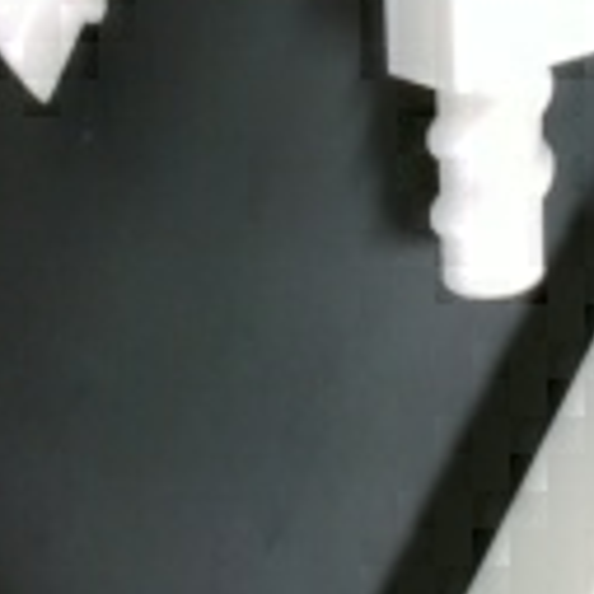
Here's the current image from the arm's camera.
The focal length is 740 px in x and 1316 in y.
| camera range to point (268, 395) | 0.163m. |
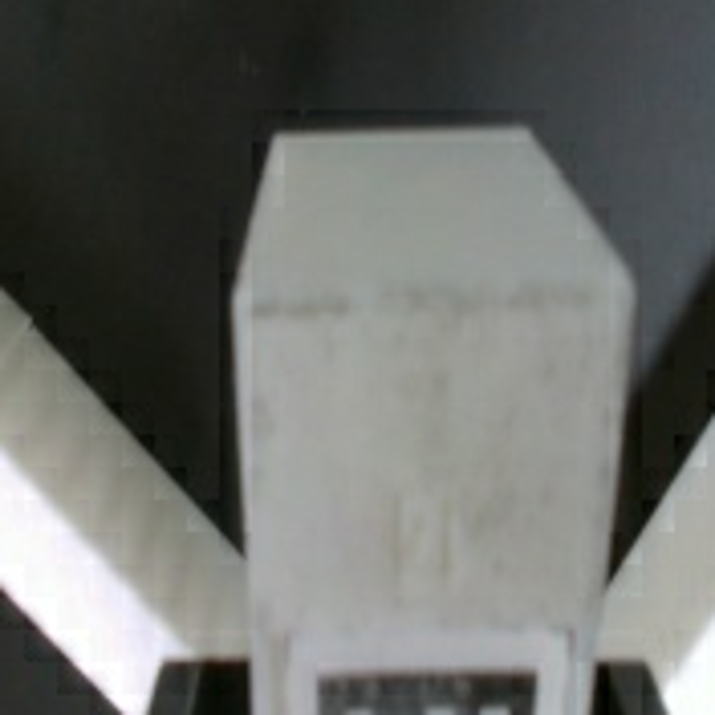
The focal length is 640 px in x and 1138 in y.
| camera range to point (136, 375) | 0.172m. |
